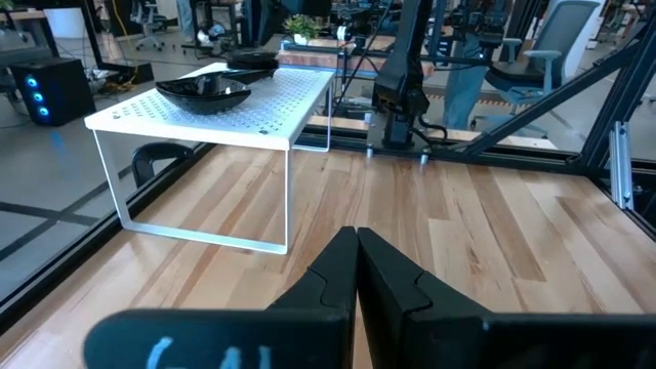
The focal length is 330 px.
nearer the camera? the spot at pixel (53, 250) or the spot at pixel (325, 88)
The spot at pixel (325, 88).

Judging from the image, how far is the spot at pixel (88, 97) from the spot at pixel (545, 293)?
390.0 centimetres.

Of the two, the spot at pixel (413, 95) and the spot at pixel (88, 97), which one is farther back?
The spot at pixel (88, 97).

